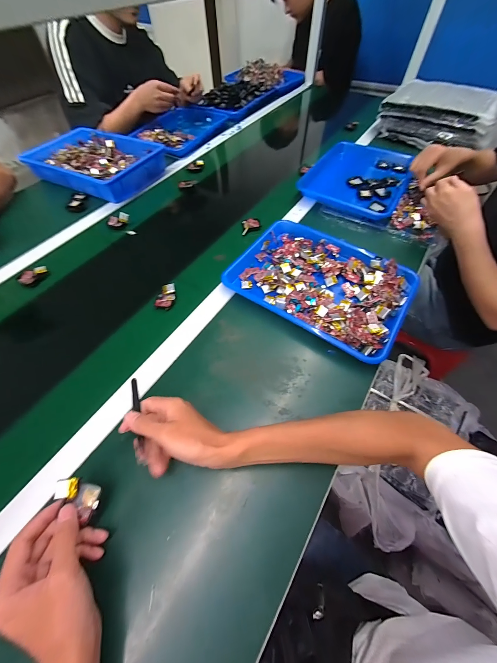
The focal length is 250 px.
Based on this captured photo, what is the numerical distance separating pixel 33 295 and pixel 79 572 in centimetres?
50.2

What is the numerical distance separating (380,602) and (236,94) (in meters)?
1.517

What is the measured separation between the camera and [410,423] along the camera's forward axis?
0.940 ft

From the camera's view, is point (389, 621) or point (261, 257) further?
point (261, 257)

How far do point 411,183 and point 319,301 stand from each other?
496mm

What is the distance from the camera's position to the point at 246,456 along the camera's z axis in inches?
11.36

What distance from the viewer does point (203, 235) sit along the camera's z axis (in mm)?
1685

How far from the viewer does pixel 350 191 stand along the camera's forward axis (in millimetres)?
668

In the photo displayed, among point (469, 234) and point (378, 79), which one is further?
point (378, 79)

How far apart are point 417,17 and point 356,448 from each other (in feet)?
6.028

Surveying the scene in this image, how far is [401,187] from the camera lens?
65.8 cm

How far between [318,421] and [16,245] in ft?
2.982

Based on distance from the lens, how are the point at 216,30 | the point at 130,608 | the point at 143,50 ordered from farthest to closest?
1. the point at 216,30
2. the point at 143,50
3. the point at 130,608

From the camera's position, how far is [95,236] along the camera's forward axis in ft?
2.058

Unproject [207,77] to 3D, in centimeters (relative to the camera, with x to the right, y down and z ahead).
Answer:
(-26.1, -162.6, 160.8)

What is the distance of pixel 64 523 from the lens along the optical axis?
27.2 centimetres

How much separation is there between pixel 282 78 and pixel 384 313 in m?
1.356

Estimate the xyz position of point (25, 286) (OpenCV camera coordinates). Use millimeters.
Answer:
(-462, -93, 520)

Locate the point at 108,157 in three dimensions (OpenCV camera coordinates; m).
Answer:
(-0.442, -0.549, 0.791)

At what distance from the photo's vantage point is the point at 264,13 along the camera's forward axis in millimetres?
1433

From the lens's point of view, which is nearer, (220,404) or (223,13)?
(220,404)

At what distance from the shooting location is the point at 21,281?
519 mm

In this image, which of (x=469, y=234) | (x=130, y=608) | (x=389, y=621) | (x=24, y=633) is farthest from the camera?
(x=469, y=234)
